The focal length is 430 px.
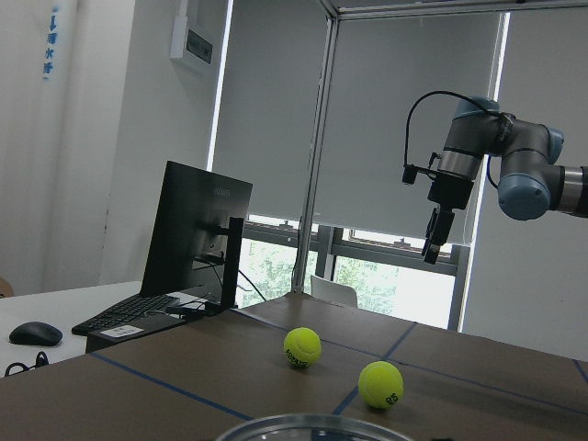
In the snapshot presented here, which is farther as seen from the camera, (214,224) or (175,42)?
(175,42)

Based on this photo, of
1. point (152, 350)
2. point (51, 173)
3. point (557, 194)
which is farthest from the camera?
point (51, 173)

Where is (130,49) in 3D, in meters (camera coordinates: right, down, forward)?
(-0.799, -0.849, 2.088)

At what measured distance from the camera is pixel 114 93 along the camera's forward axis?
6.866 feet

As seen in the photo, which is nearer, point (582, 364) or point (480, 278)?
point (582, 364)

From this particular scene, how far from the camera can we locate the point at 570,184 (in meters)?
0.678

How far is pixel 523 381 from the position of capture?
0.866 metres

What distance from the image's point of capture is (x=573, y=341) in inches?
78.50

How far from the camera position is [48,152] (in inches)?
85.29

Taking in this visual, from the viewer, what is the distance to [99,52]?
2119mm

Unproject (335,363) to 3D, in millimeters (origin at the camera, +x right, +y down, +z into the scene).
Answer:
(79, 269, 812)

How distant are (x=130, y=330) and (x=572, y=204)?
0.879 meters

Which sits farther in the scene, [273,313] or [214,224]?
[214,224]

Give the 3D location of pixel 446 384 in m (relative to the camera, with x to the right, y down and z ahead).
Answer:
(0.281, 0.300, 0.788)

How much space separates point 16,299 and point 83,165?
1.124m

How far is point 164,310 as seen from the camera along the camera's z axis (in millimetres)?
1272

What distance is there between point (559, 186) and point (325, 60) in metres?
0.872

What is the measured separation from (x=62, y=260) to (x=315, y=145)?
5.272ft

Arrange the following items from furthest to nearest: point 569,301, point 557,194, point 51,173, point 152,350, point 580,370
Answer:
point 51,173
point 569,301
point 580,370
point 152,350
point 557,194

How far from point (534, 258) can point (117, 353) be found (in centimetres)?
199.9

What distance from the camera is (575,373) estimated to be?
3.169 ft

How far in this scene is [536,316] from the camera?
6.755ft

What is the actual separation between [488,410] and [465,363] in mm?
231
